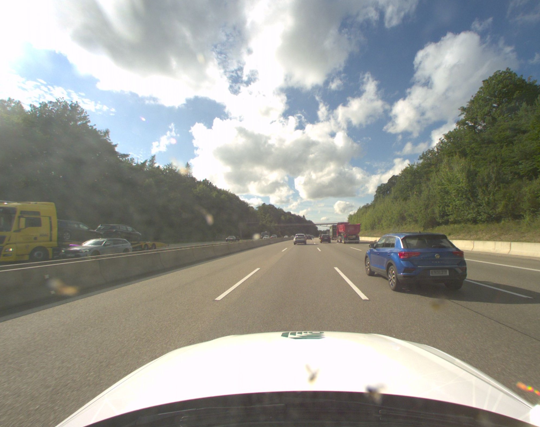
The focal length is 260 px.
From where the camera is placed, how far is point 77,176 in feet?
160

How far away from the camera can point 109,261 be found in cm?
946

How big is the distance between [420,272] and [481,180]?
2824 centimetres

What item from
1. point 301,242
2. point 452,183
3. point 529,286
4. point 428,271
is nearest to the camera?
point 428,271

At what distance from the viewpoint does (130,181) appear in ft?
194

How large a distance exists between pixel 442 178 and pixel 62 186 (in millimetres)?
55418

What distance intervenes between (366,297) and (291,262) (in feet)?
28.0

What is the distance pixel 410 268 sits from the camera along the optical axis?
533 centimetres

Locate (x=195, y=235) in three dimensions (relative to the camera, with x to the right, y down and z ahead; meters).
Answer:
(-21.10, 6.51, 78.59)

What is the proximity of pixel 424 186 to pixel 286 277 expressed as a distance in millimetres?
48812

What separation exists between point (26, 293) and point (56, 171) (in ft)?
156

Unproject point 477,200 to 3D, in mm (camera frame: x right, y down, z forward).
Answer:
(21859, -1387, 25372)

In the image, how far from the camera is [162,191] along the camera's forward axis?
7310 cm

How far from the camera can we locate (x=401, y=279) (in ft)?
19.0

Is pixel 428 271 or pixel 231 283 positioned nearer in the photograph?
pixel 428 271

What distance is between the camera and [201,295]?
6.89 m

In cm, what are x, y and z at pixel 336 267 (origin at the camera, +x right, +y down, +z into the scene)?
(309, 244, 1155)

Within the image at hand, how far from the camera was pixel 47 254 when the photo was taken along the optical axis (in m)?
18.4

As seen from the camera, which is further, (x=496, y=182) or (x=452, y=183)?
(x=452, y=183)

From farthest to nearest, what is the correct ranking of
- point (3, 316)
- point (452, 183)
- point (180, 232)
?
point (180, 232) → point (452, 183) → point (3, 316)

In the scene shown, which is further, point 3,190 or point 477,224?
point 3,190

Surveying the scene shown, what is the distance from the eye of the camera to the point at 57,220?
20.2 meters

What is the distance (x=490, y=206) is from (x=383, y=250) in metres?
24.1
